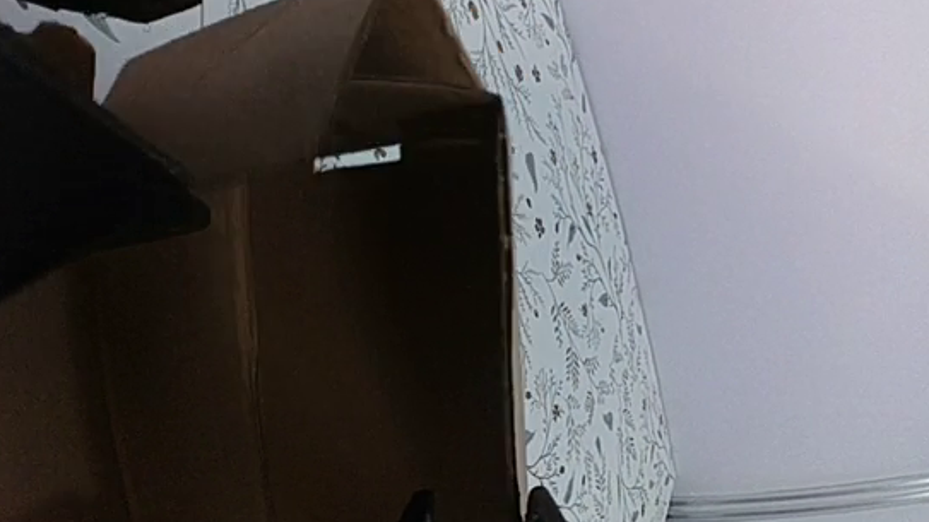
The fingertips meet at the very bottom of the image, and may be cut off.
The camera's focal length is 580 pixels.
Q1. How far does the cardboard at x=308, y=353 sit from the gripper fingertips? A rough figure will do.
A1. 8 cm

